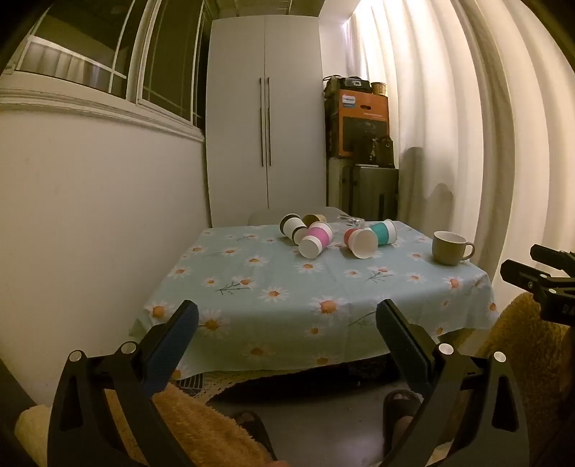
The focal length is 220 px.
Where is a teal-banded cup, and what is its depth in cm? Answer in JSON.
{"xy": [383, 232], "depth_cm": 58.0}
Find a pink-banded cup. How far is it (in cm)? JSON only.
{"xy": [316, 240], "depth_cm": 53.0}
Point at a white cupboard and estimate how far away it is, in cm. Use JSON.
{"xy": [266, 119], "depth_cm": 161.2}
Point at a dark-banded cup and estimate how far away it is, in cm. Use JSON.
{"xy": [292, 225], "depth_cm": 63.8}
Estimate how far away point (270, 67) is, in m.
1.45
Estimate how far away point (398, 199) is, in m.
1.39
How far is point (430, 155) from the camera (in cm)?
102.9
